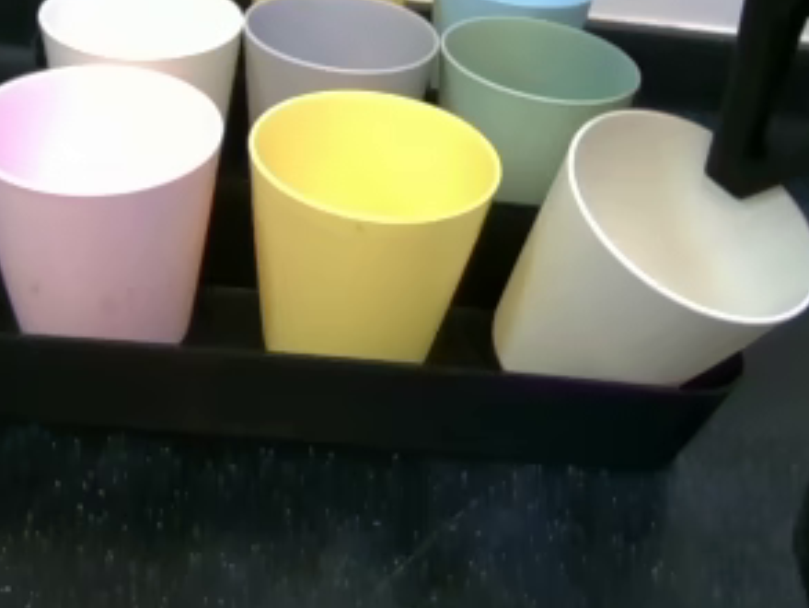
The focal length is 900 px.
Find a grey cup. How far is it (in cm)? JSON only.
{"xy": [338, 42], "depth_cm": 37.2}
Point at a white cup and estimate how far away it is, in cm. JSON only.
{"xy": [139, 26], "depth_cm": 35.8}
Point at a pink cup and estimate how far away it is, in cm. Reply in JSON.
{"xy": [95, 197], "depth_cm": 23.9}
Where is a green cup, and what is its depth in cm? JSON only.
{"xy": [537, 64], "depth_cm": 37.6}
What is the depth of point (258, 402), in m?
0.274
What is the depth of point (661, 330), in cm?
25.4
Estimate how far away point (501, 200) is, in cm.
35.6
